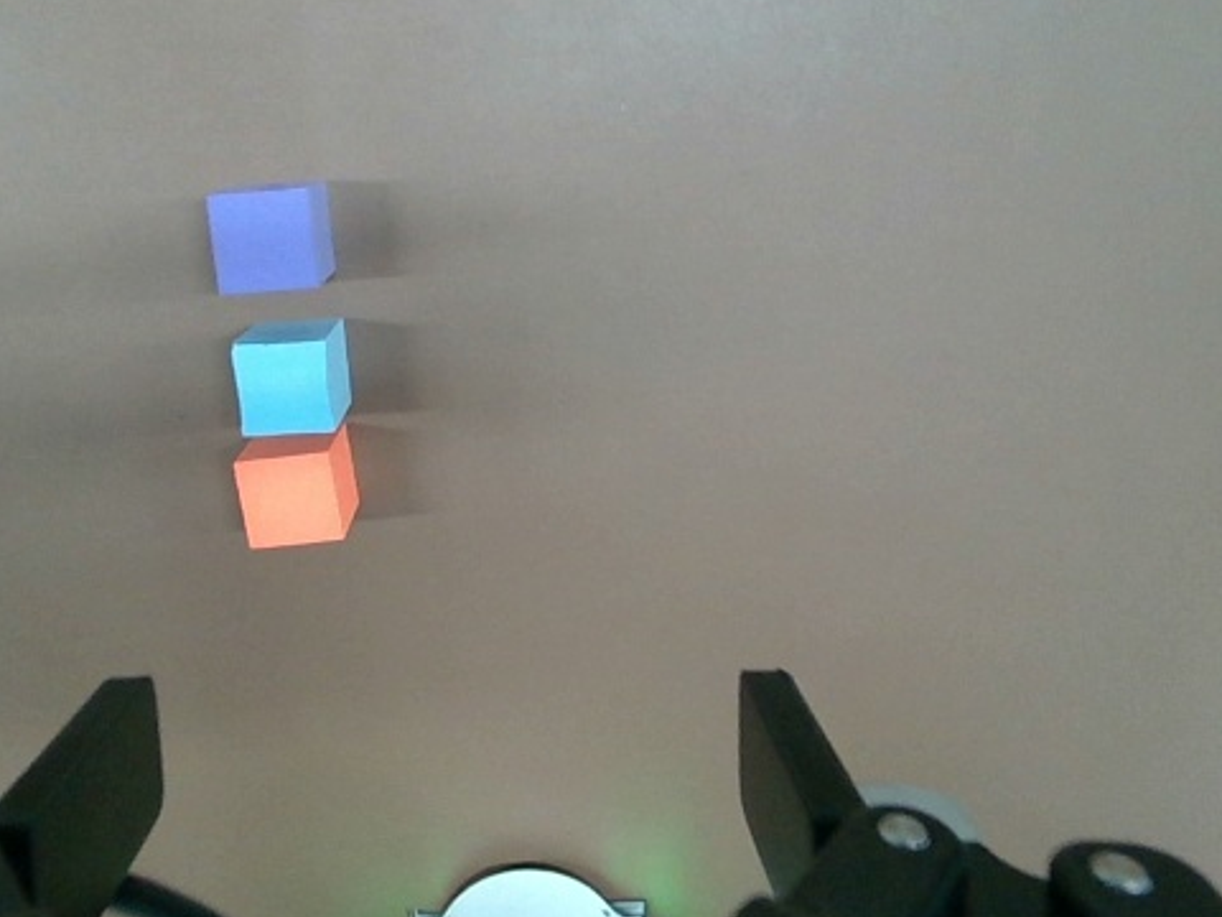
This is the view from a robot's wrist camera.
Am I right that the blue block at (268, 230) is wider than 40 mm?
Yes.
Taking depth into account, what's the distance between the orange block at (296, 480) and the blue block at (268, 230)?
160 mm.
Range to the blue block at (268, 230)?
585 mm.
